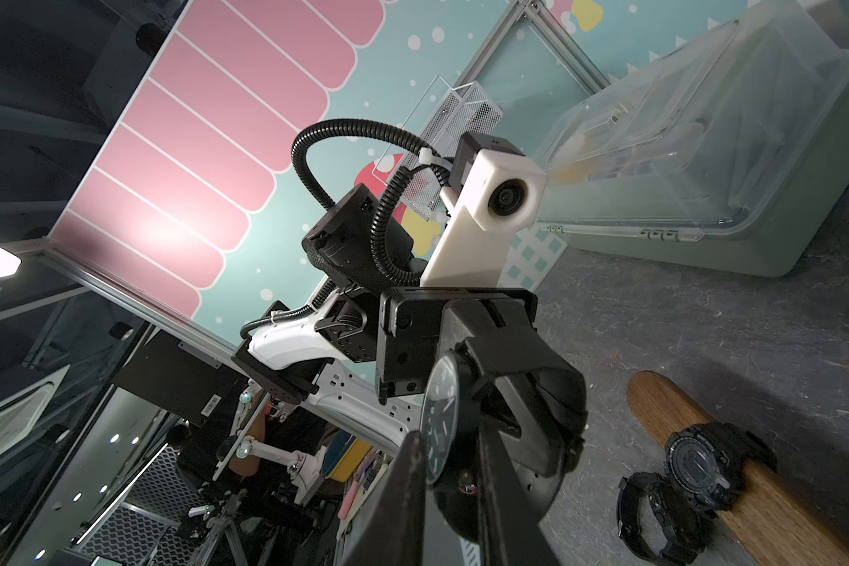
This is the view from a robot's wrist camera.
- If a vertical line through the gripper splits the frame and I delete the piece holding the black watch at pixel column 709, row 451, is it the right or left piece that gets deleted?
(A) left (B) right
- B
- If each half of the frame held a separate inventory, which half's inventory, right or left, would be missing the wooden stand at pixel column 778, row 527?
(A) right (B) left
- B
